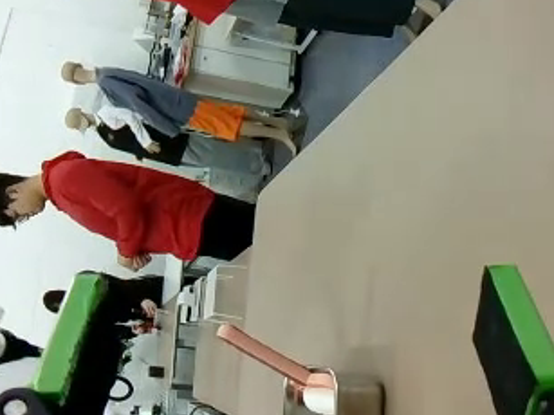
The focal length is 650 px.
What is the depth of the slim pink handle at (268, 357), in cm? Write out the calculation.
Actual size: about 11.1 cm
Endpoints: (218, 328), (309, 380)
Size in pixels = sqrt((309 - 218)^2 + (380 - 328)^2) = 105 px
Depth = focal length * actual size / size in pixels = 650 * 11.1 / 105 = 68.7 cm
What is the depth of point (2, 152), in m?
4.77
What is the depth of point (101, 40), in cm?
530.5
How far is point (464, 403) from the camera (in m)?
0.48
